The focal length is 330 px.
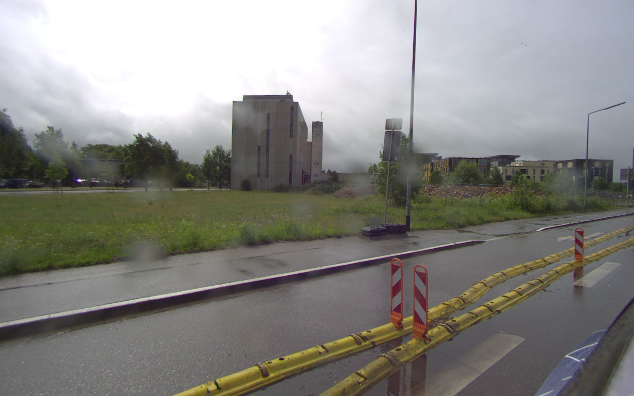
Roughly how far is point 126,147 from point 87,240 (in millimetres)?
59439

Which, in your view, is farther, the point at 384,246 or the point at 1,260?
the point at 384,246

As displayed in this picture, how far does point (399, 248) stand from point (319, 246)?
196 cm

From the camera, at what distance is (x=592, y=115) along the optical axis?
28.3 m

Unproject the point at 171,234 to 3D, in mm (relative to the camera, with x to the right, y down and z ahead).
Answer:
(-3401, 933, 7915)

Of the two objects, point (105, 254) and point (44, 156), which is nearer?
point (105, 254)

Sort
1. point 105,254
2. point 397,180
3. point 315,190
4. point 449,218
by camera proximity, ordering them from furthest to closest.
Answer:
point 315,190, point 397,180, point 449,218, point 105,254

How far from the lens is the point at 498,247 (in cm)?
908

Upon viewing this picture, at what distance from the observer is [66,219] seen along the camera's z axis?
12.2 meters

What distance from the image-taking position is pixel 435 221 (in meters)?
13.4

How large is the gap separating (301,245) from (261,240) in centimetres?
102

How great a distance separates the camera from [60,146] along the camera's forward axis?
7074 centimetres

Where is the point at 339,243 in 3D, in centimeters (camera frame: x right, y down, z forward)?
(70, 123, 849)

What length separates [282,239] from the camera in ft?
27.8

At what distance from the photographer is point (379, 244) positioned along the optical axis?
8.57 m

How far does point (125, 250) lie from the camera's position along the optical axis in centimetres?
620

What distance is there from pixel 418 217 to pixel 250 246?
9.65 metres

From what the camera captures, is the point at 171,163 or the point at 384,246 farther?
the point at 171,163

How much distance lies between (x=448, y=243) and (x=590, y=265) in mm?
3005

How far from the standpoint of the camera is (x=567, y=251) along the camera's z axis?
7701mm

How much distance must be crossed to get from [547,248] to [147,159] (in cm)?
6076

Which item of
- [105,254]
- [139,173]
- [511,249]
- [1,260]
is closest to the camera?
[1,260]

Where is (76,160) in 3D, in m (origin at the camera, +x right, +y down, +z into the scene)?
(-53.89, -7.45, 74.66)
